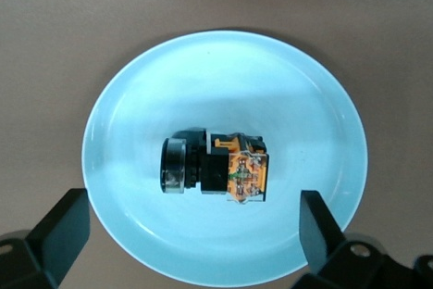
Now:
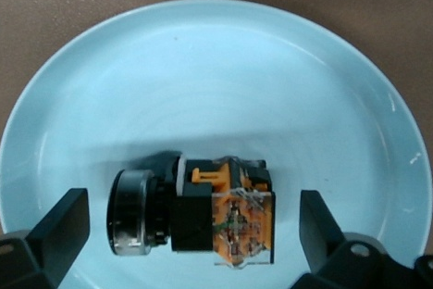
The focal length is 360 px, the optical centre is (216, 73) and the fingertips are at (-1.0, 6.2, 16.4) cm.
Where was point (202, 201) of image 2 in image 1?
[222, 158]
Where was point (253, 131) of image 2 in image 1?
[254, 115]
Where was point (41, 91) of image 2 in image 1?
[116, 86]
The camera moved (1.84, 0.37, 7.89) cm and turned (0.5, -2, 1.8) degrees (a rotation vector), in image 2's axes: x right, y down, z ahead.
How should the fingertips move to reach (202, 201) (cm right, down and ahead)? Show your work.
Same point in image 1: (222, 158)
Lens distortion: small
With the camera's turn undone = (222, 158) rotated by (-0.5, 2, -1.8) degrees = (237, 161)
Disparity in y = 161 - 201 = -40 px
Pixels from centre = 161 - 73 = 88 px
Depth = (focal length · move down - pixels from centre · move ahead) / disparity = (360 · 0.37 - 88 · 7.89) / (-40) = (133.2 - 694.32) / (-40) = -561.12 / (-40) = 14.0 cm
Right of the camera = (x - centre x) · depth / focal length = (202 - 216) · 14.0 / 360 = -0.5 cm
Down from the camera = (y - centre y) · depth / focal length = (201 - 73) · 14.0 / 360 = 5.0 cm
From the fingertips = (right, down, depth) - fingertips = (-0.5, 5.0, 14.0) - (-1.0, 6.2, 16.4) = (0.5, -1.2, -2.4) cm
Would closing now pinch that exact spot? maybe
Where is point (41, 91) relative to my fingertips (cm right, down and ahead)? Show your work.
Same point in image 1: (116, 86)
Lens distortion: small
With the camera's turn undone = (116, 86) rotated by (-0.5, 2, -1.8) degrees = (130, 92)
Disparity in x = 130 - 41 = 89 px
Pixels from centre = 130 - 216 = -86 px
Depth = (focal length · move right - pixels from centre · move ahead) / disparity = (360 · 1.84 - (-86) · 7.89) / 89 = (662.4 - (-678.54)) / 89 = 1340.94 / 89 = 15.1 cm
Right of the camera = (x - centre x) · depth / focal length = (41 - 216) · 15.1 / 360 = -7.3 cm
Down from the camera = (y - centre y) · depth / focal length = (91 - 73) · 15.1 / 360 = 0.8 cm
From the fingertips = (right, down, depth) - fingertips = (-7.3, 0.8, 15.1) - (-1.0, 6.2, 16.4) = (-6.3, -5.4, -1.3) cm
Would closing now pinch that exact spot? no
